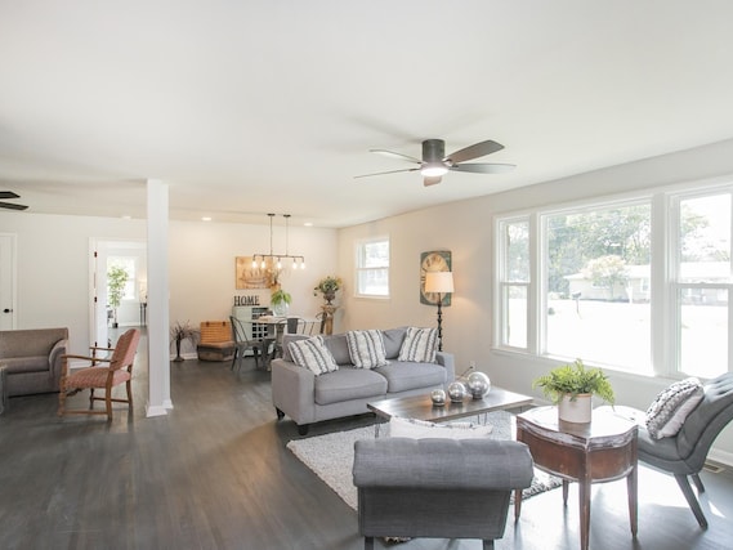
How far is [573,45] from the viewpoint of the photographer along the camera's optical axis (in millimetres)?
2029

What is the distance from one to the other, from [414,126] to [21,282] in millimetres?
6954

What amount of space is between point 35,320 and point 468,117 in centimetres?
742

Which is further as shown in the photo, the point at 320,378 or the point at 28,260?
the point at 28,260

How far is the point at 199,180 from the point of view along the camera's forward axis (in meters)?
4.81

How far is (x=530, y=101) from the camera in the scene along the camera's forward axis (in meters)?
2.68

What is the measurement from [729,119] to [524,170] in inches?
66.1

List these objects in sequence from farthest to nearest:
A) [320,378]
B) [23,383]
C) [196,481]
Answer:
1. [23,383]
2. [320,378]
3. [196,481]

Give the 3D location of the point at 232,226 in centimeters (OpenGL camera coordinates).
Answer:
(-254, 93, -822)

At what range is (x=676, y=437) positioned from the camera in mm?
2614

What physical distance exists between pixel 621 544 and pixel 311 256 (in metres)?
7.27

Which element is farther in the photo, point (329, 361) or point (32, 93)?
point (329, 361)

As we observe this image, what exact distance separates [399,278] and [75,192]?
4.77m

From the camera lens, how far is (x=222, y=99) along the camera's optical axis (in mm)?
2637

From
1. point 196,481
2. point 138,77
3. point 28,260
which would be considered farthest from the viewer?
point 28,260

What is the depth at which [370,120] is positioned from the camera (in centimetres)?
298

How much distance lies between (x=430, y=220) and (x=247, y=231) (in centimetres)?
369

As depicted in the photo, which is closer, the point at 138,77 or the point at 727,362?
the point at 138,77

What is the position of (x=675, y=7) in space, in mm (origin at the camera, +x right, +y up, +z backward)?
(1241, 1076, -1743)

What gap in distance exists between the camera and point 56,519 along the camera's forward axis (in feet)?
8.66

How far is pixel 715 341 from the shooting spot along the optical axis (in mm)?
3581

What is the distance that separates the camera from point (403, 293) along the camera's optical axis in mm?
7310

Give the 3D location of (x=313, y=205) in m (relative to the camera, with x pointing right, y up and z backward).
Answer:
(-0.77, 1.02, -6.35)
